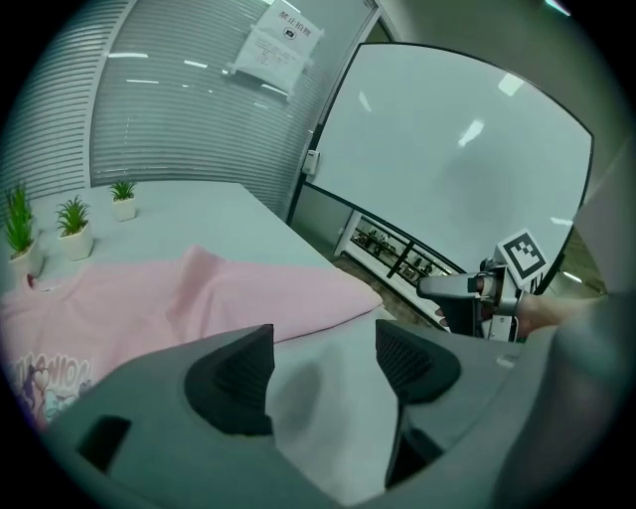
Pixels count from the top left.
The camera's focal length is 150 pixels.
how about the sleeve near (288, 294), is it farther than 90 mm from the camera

Yes.

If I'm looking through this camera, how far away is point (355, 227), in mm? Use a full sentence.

The distance from the camera to point (355, 227) is 1864 mm.

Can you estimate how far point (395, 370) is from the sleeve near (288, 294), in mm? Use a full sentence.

The distance from the sleeve near (288, 294) to point (395, 370) is 171 mm.

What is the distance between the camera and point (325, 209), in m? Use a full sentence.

From where the picture was taken, point (325, 209) is about 1.450 m away.

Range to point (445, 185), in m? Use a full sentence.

The distance from the camera to point (445, 185) is 0.419 m.

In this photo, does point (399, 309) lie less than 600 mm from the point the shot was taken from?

No.

